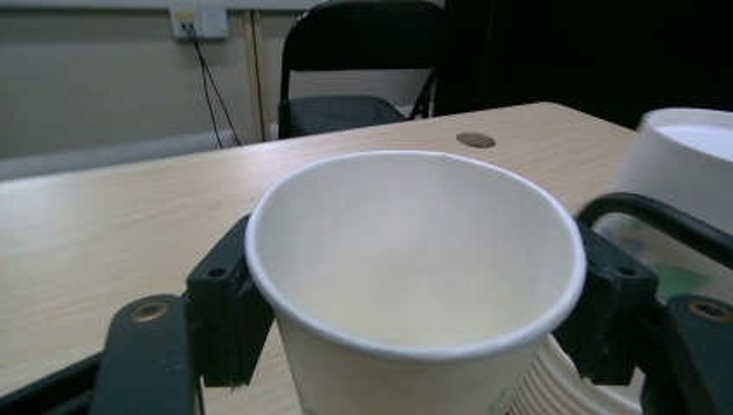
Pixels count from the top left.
Am I right that the spot at x=412, y=71 is closer to the camera than the cup at x=414, y=251, or not? -> no
Is the spot at x=618, y=23 less than 42 cm out from the lens? -> no
between the spot at x=216, y=287 and the spot at x=661, y=45 which is further from camera -> the spot at x=661, y=45
How far away does the spot at x=50, y=99 sit from the point where this was shot? -> 112 cm
Which one's further back, the spot at x=612, y=71 or the spot at x=289, y=237? -> the spot at x=612, y=71
